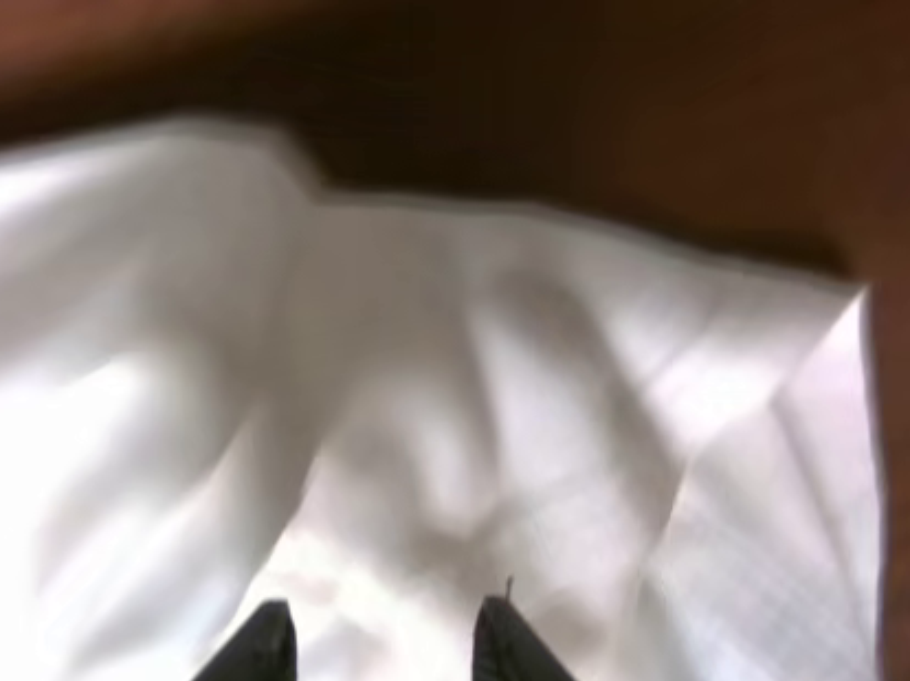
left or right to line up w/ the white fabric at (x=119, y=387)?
left

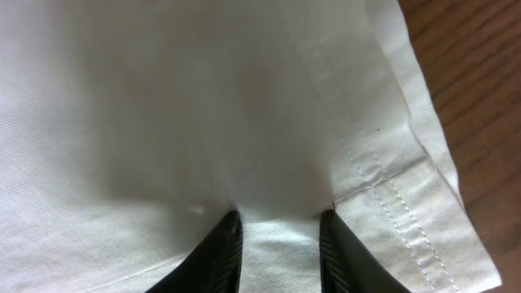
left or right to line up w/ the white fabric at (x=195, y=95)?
left

